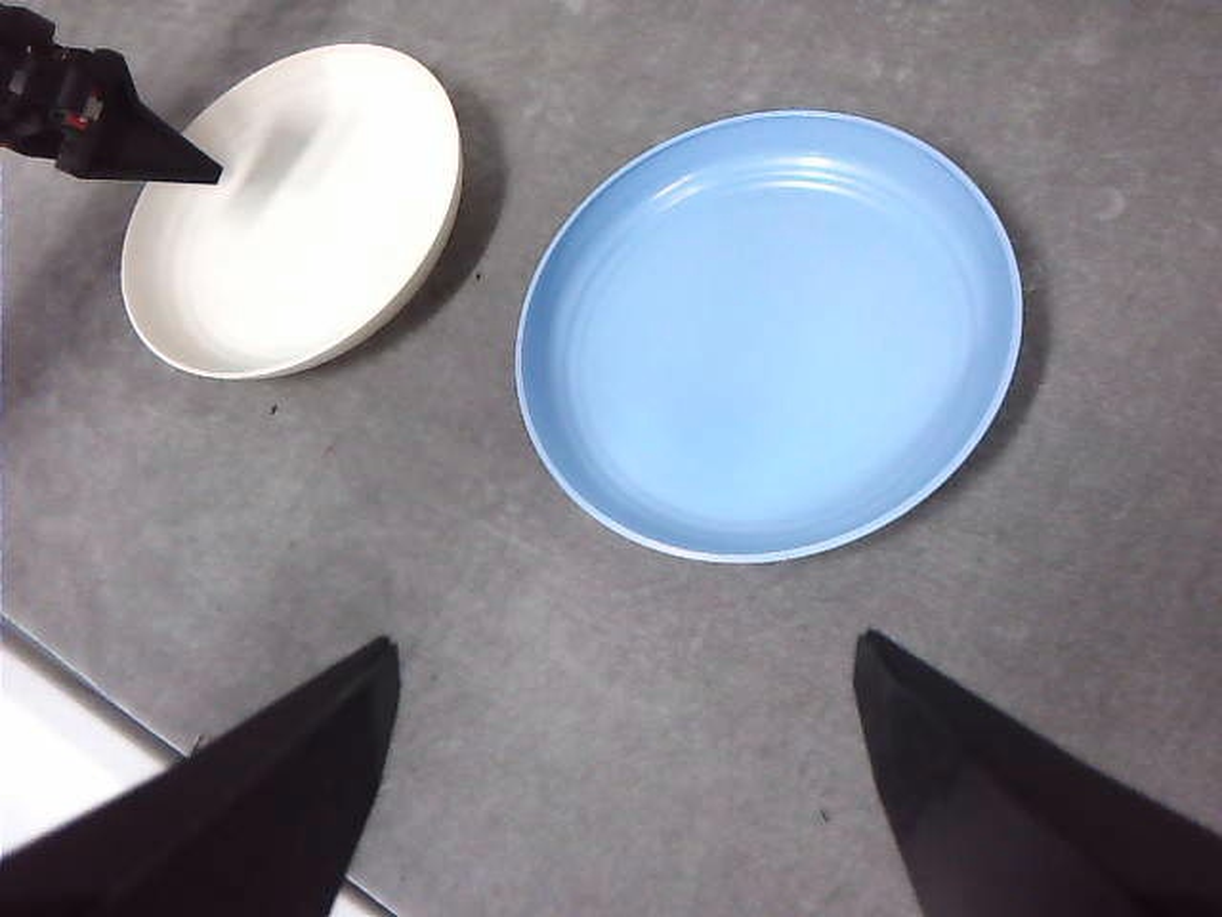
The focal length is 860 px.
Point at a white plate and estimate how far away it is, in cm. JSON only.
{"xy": [264, 272], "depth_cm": 45.5}
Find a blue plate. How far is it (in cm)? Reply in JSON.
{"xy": [770, 333], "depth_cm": 36.0}
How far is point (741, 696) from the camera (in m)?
0.318
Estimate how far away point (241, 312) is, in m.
0.449
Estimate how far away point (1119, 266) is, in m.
0.332
